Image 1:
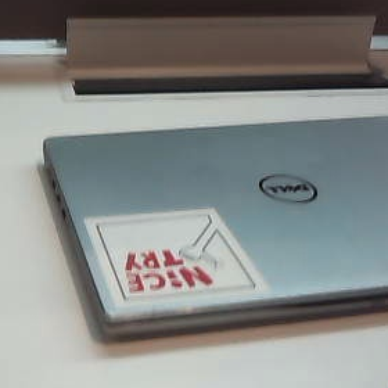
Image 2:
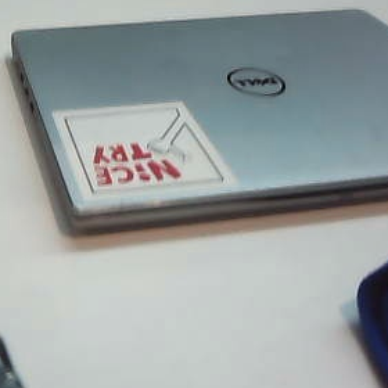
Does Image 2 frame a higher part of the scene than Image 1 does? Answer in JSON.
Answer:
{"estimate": "no"}
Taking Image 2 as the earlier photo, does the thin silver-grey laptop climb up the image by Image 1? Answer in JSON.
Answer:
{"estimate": "no"}
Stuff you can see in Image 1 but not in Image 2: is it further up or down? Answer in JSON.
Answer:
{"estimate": "up"}
